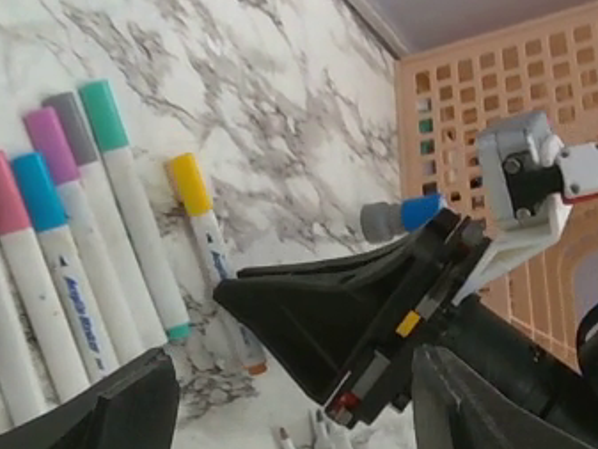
For the spot at pixel <478, 343> versus the spot at pixel <350, 102>, the deeper object is the spot at pixel <350, 102>.
The range from the camera to the spot at pixel <547, 307> is 0.699 metres.
The depth of the spot at pixel <146, 52> is 0.360 metres.
From the camera's viewpoint, the closer of the spot at pixel <162, 385> and the spot at pixel <34, 178> is the spot at pixel <162, 385>.
In this image, the depth of the spot at pixel <187, 263> is roughly 0.358 metres.
The spot at pixel <350, 102> and the spot at pixel <187, 263> sit about 0.261 metres from each other.
